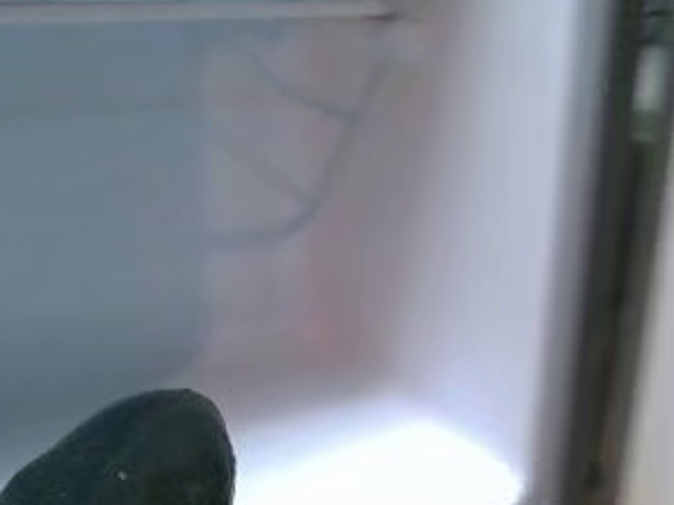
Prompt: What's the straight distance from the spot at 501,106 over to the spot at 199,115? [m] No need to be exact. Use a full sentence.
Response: The vector from the spot at 501,106 to the spot at 199,115 has a length of 0.16 metres.

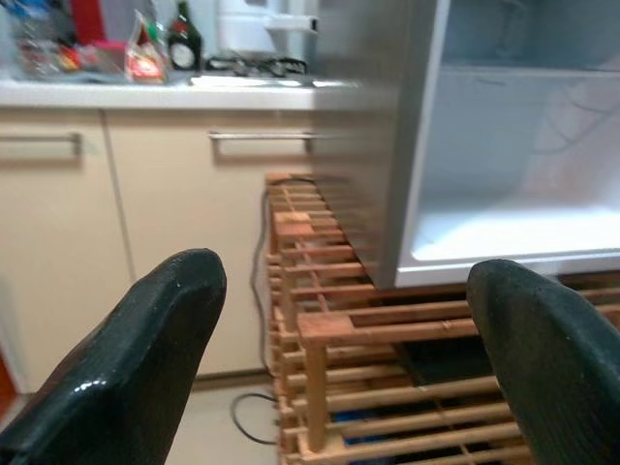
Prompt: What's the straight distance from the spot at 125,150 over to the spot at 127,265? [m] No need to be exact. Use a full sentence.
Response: The vector from the spot at 125,150 to the spot at 127,265 has a length of 0.24 metres.

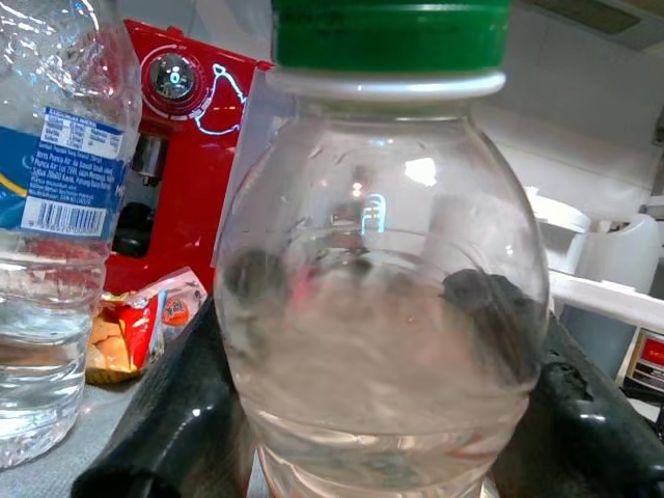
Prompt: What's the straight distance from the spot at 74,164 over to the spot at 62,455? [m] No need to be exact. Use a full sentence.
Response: The vector from the spot at 74,164 to the spot at 62,455 has a length of 0.13 metres.

